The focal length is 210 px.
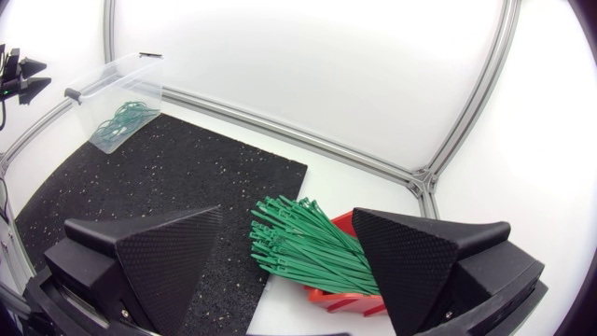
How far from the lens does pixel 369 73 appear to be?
1.564 ft

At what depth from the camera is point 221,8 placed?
18.20 inches

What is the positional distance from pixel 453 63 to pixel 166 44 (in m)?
0.873

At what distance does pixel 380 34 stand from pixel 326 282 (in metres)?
0.521

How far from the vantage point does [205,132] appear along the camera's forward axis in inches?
21.46

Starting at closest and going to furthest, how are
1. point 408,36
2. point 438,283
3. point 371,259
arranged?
1. point 438,283
2. point 371,259
3. point 408,36

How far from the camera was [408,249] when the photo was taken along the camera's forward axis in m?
0.057

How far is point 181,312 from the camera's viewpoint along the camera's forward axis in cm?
5.9

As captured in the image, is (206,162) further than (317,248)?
Yes

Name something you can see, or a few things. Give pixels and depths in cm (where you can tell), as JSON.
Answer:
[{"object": "red box", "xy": [340, 301]}, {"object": "black mat", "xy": [168, 168], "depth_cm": 42.2}]

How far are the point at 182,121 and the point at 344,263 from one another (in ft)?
1.799

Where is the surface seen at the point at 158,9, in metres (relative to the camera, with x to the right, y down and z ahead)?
(-0.449, -0.504, 0.486)

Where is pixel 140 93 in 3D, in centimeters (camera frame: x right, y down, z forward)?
(-39.0, -16.6, 43.6)

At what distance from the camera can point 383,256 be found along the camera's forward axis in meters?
0.071

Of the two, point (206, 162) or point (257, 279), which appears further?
point (206, 162)

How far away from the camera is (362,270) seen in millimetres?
302

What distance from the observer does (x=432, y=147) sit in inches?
20.94

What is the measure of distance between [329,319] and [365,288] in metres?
0.080
